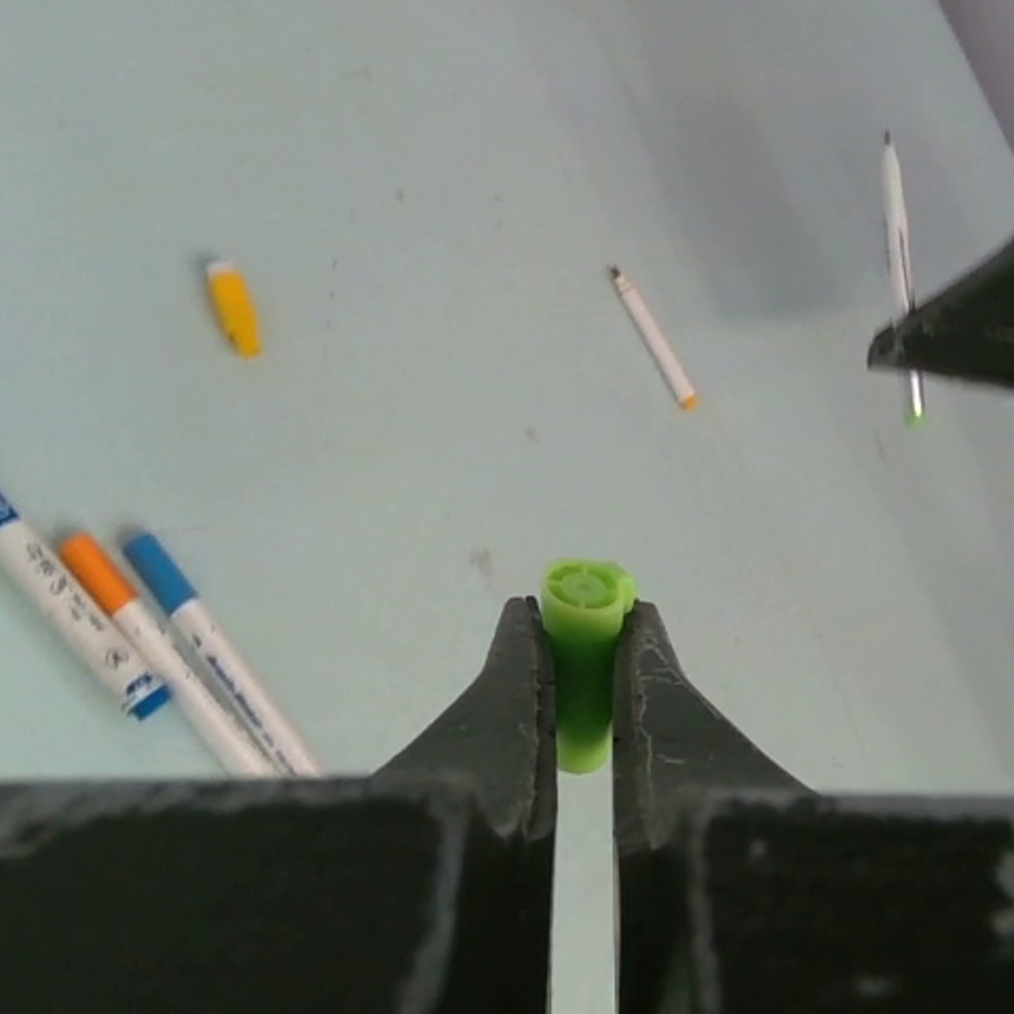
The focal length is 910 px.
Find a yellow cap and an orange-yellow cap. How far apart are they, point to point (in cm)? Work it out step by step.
Yellow cap: pixel (227, 286), depth ≈ 37.5 cm
Orange-yellow cap: pixel (85, 558), depth ≈ 31.8 cm
Difference across the image ≈ 11.3 cm
Depth difference = 37.5 - 31.8 = 5.7 cm
Distance = sqrt(difference across the image^2 + depth difference^2) = sqrt(11.3^2 + 5.7^2) = 12.7 cm
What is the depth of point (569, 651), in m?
0.125
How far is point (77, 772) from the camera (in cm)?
30.6
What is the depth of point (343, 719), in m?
0.355
